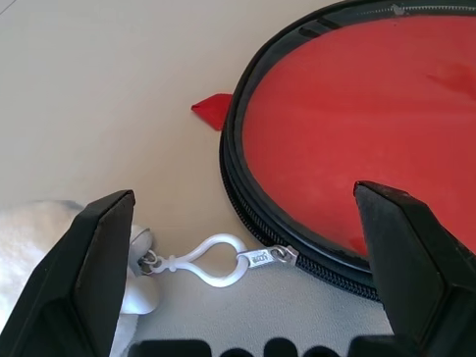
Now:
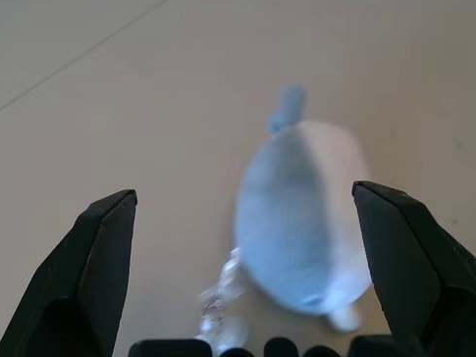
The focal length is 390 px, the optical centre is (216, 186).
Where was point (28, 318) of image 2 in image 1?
on the gripper
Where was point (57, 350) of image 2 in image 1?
on the gripper
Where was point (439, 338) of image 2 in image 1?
on the gripper
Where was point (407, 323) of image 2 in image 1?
on the gripper
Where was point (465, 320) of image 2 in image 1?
on the gripper
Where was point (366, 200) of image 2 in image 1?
on the gripper
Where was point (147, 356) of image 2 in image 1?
on the gripper
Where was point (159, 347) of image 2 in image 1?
on the gripper
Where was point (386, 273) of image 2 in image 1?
on the gripper
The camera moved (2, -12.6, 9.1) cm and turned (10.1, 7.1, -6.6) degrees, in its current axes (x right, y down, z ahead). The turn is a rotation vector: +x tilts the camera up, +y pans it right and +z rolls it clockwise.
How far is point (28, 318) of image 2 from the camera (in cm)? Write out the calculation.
In image 1: it moves with the camera, so can't triangulate
Estimated depth ≈ 7.5 cm
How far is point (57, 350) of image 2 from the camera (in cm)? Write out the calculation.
In image 1: it moves with the camera, so can't triangulate
Estimated depth ≈ 8.1 cm
